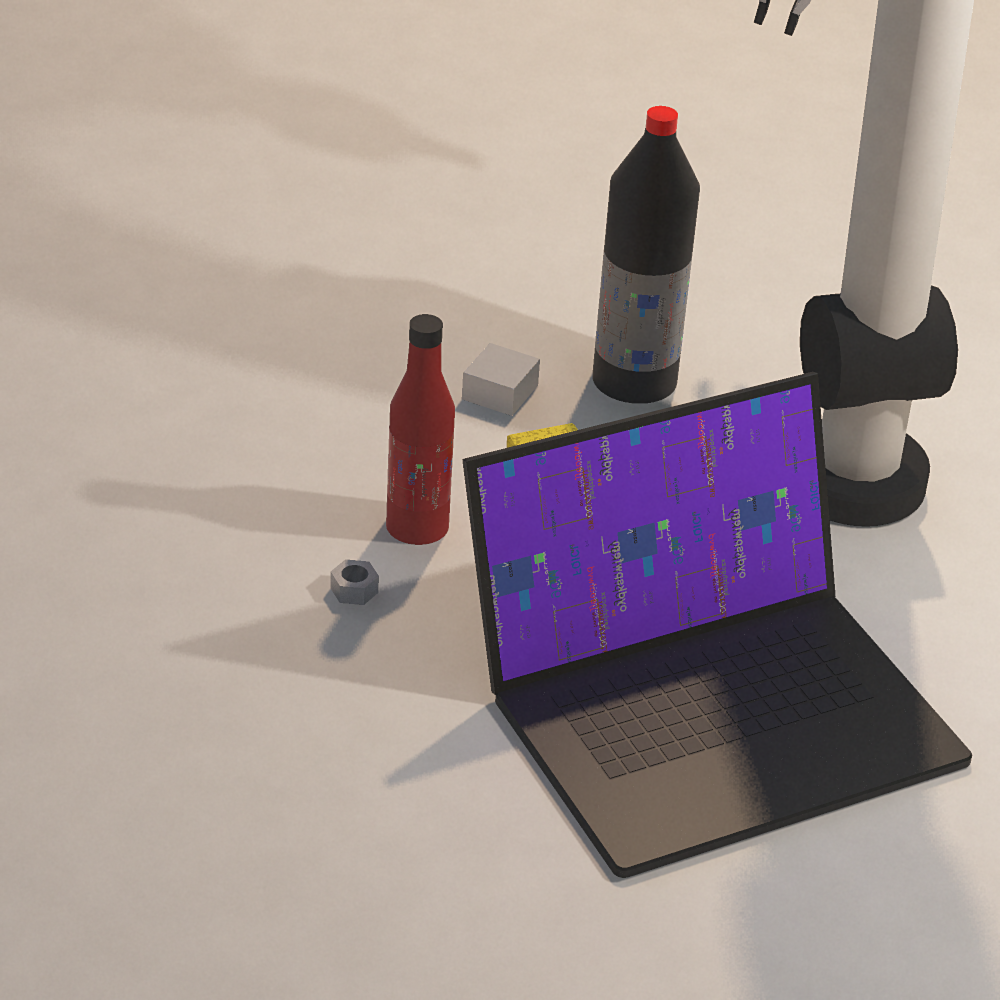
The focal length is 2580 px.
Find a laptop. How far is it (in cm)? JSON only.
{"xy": [688, 628], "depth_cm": 231.9}
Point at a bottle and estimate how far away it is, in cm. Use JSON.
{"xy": [421, 441], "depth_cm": 234.9}
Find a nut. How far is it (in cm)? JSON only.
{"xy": [354, 582], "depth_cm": 234.4}
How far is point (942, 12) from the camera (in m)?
2.20
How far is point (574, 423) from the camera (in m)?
2.59
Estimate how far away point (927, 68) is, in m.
2.23
